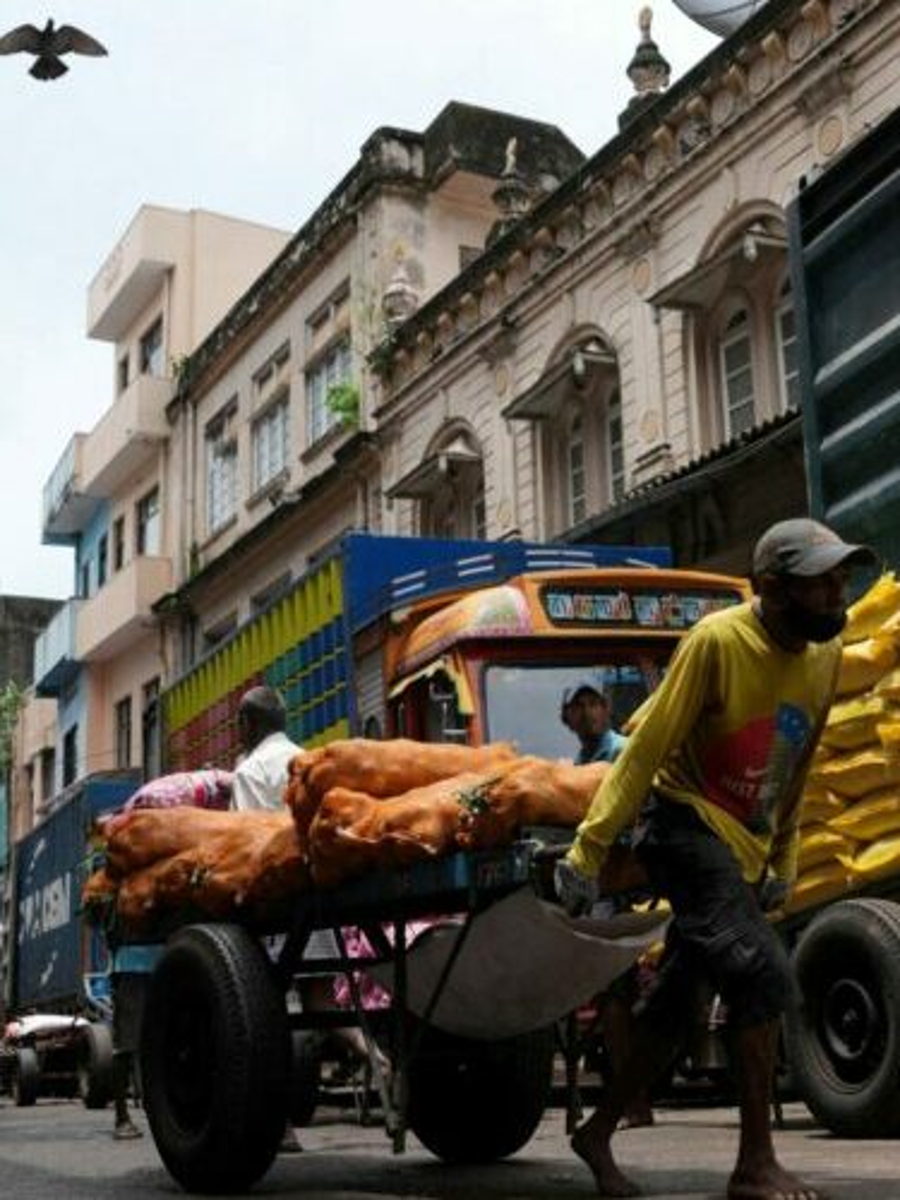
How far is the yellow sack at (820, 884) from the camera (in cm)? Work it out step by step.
Edge pixels: (787, 895), (850, 878)
Actual span: about 26.3 cm
Span in the image = sqrt((850 - 787)^2 + (895 - 878)^2) = 65 px
Focal length: about 1760 px
Depth = focal length * actual span / span in the image = 1760 * 26.3 / 65 = 712.1 cm
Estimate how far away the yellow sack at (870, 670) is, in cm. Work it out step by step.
Edge pixels: (840, 663), (896, 663)
Actual span: about 22.2 cm
Span in the image = 896 - 840 = 56 px
Depth = focal length * actual span / span in the image = 1760 * 22.2 / 56 = 697.7 cm
